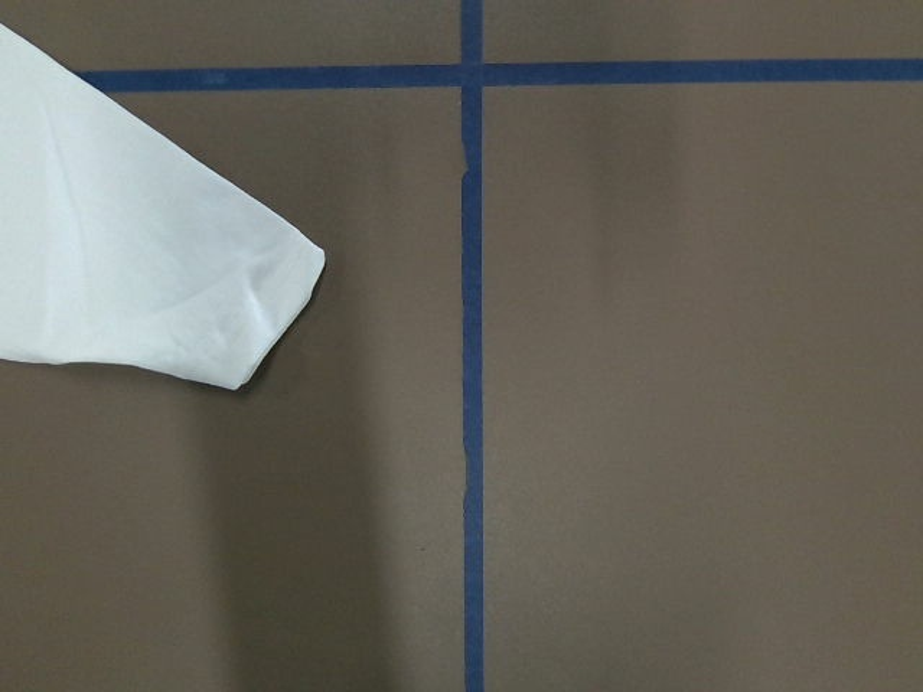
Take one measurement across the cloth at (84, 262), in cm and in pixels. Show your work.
True size ≈ 13.2 cm
Edge pixels: (17, 359), (169, 142)
Apparent size = sqrt((169 - 17)^2 + (359 - 142)^2) = 265 px
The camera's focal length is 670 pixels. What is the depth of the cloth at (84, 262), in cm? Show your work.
Distance = focal length * true size / apparent size = 670 * 13.2 / 265 = 33.4 cm
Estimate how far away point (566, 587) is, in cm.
34.3
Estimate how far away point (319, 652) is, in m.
0.350
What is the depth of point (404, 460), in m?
0.336
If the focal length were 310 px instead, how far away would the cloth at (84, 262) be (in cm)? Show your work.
Distance = focal length * true size / apparent size = 310 * 13.2 / 265 = 15.4 cm
